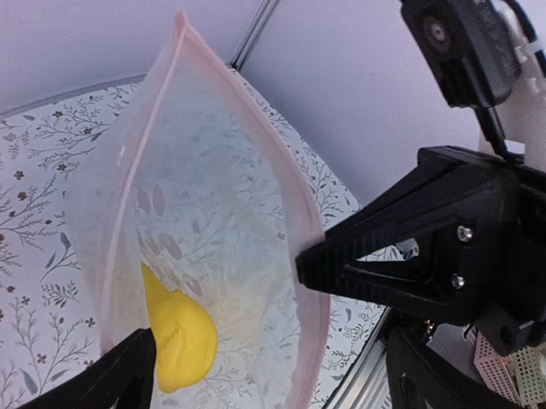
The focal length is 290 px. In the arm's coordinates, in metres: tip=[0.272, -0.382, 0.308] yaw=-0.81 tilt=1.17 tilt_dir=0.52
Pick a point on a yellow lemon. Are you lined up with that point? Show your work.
Yellow lemon: pixel (182, 325)
Where the gripper would land if it went straight down: (183, 366)
Gap right in the picture ≈ -0.004 m
Gap up in the picture ≈ 0.031 m
Picture right, in the arm's axes = (cos(yaw), sin(yaw)) = (cos(-0.81), sin(-0.81)) = (0.689, -0.724)
Picture up, in the arm's axes = (-sin(yaw), cos(yaw)) = (0.724, 0.689)
Move = gap right × picture right + gap up × picture up = -0.004 × (0.689, -0.724) + 0.031 × (0.724, 0.689) = (0.020, 0.024) m
Goal = tip + move = (0.272, -0.382) + (0.020, 0.024) = (0.292, -0.358) m
Length of the move = √(0.020² + 0.024²) = 0.031 m
Lined up (within 0.02 m)? 0.031 ≥ 0.02, so no
